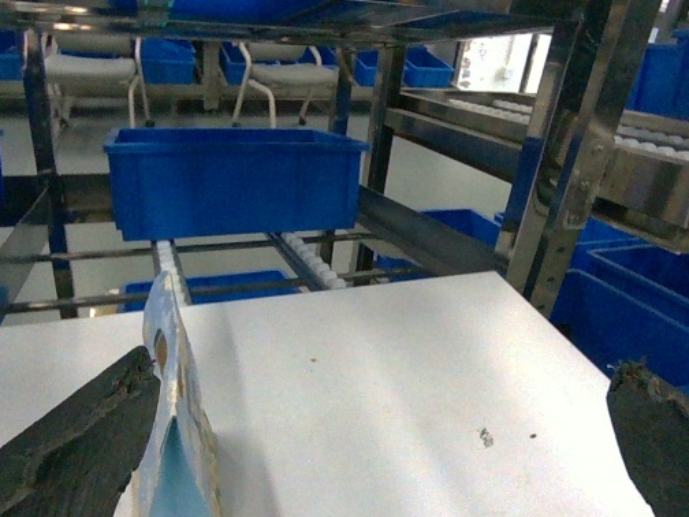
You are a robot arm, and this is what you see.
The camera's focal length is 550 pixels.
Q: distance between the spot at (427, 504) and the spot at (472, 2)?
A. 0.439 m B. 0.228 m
A
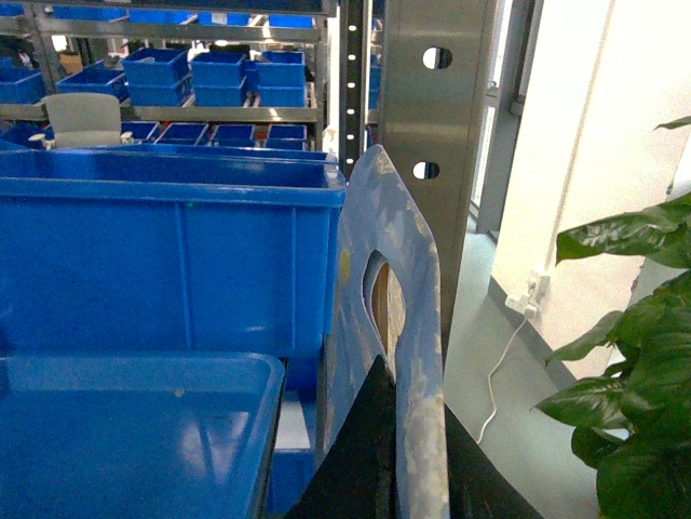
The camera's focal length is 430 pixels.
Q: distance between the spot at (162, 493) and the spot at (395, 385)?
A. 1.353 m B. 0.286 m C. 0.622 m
B
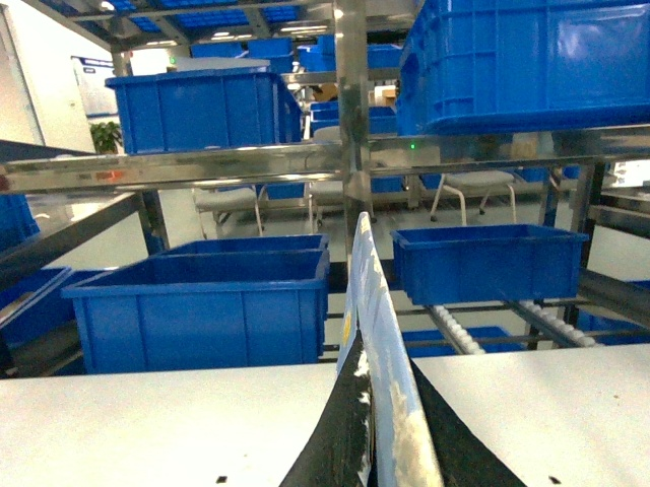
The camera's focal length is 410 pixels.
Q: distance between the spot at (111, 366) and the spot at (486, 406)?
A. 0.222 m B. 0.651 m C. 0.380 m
B
